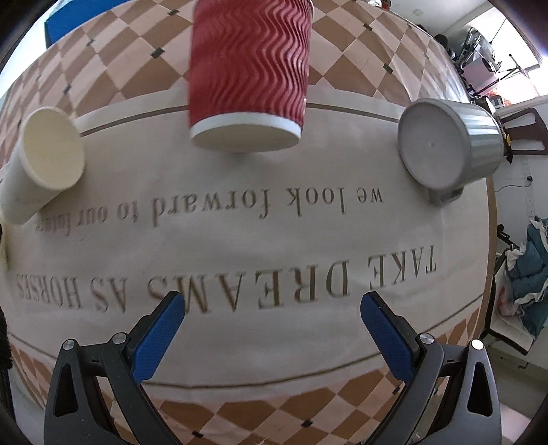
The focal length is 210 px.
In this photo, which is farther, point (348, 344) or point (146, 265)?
point (348, 344)

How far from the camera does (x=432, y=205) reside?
0.17m

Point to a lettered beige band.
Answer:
[240, 246]

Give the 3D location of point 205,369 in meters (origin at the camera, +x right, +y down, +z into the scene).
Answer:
(-0.054, 0.111, 0.139)

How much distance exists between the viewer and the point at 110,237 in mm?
126

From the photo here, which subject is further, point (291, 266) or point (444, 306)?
point (444, 306)

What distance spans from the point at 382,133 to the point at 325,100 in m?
0.06

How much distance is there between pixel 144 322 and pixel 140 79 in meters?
0.19

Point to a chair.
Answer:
(522, 130)

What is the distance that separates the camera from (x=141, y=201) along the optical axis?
0.13 meters

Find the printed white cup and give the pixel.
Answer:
(41, 161)

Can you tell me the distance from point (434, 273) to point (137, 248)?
0.27 m

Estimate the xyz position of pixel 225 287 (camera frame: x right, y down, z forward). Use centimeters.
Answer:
(-3.3, 3.8, 14.0)

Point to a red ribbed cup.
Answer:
(250, 65)

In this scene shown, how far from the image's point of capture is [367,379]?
0.533 ft

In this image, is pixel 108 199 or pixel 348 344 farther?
pixel 348 344

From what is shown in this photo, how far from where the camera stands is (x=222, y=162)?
13.8 centimetres

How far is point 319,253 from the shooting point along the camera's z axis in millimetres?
150

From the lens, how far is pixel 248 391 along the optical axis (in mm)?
144

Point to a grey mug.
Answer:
[449,144]

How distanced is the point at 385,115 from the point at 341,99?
48mm

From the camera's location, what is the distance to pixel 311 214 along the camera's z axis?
5.85 inches
